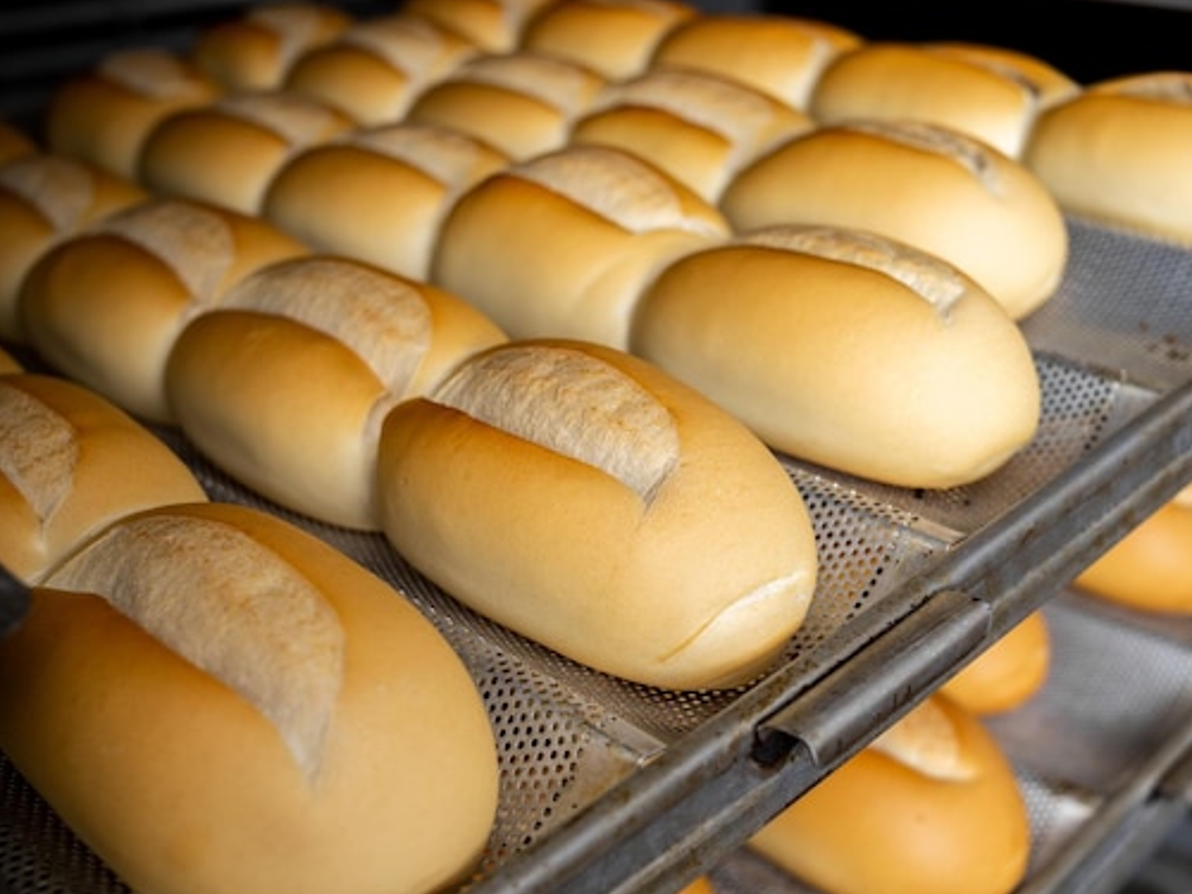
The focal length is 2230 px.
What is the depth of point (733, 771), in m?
0.532
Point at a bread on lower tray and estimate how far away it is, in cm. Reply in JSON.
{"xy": [911, 823], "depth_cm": 68.7}
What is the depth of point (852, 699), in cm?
53.7
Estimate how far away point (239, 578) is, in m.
0.555
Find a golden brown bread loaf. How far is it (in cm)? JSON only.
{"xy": [246, 728], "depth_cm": 52.3}
